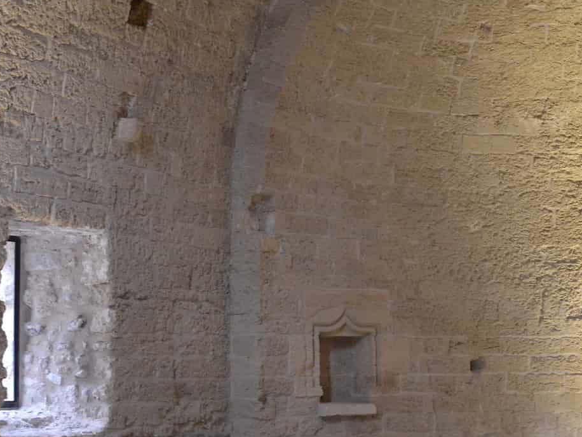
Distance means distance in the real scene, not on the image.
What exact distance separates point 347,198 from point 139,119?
5.97 ft

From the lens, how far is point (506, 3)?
8491 millimetres

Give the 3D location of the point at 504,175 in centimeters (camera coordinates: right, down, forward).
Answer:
(164, -33, 866)

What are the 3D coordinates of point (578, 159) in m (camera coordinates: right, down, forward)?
(2.19, -0.45, 8.60)

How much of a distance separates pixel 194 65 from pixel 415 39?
1844mm

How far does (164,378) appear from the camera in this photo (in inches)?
285

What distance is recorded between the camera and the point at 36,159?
6.45m

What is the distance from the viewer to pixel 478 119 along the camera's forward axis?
8659mm

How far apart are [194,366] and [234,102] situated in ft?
5.87

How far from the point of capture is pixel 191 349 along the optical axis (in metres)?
7.44

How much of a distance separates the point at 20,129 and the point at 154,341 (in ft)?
5.27

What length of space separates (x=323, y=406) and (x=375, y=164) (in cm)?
180

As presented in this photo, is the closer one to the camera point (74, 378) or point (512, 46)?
point (74, 378)

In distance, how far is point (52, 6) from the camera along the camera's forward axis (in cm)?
650

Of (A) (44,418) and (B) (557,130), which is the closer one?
(A) (44,418)

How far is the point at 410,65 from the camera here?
8.49 meters

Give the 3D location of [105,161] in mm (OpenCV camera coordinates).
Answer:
(-1080, -330, 6892)

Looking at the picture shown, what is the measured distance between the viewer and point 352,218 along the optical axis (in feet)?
27.2

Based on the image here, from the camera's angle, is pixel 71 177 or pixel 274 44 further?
pixel 274 44

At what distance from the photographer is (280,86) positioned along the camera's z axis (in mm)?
7882

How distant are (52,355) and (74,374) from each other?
0.18m
